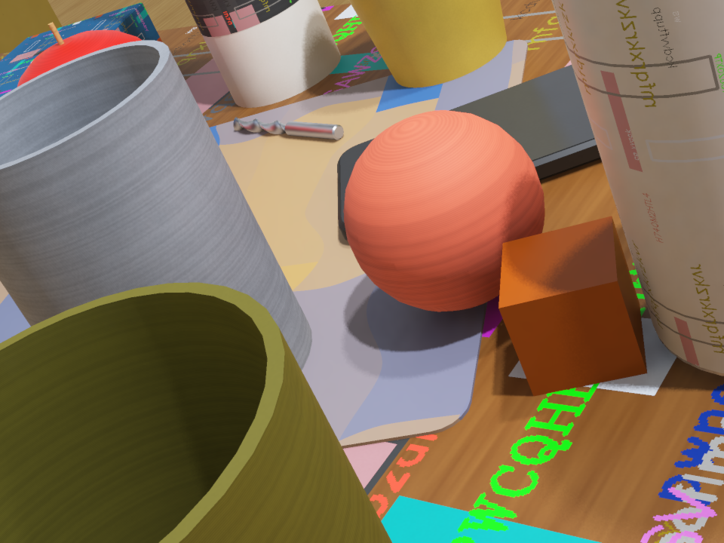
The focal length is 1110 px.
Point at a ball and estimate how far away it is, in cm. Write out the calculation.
Pixel: (440, 208)
Edge pixels: (384, 290), (498, 126)
Size in pixels = √((498 - 384)² + (290 - 126)²) = 200 px
Real size ≈ 5.7 cm
Depth = focal length · real size / size in pixels = 1110 · 5.7 / 200 = 31.6 cm
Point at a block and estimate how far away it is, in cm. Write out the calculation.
Pixel: (572, 308)
Edge pixels: (550, 232), (588, 384)
Size in pixels = √((588 - 550)² + (384 - 232)²) = 157 px
Real size ≈ 4.2 cm
Depth = focal length · real size / size in pixels = 1110 · 4.2 / 157 = 29.7 cm
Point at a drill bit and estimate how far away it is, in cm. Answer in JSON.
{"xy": [292, 128], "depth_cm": 49.6}
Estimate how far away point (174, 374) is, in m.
0.223
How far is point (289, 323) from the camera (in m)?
0.342
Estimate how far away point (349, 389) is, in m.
0.327
